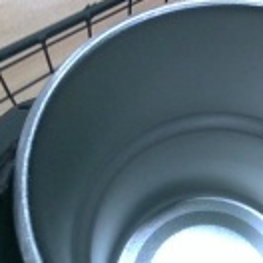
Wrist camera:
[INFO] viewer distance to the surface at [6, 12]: 21.9 cm
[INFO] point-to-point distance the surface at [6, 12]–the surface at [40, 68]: 3.7 cm
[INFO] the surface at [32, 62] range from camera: 20.6 cm
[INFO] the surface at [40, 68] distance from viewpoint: 20.5 cm
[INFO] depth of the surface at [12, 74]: 20.4 cm
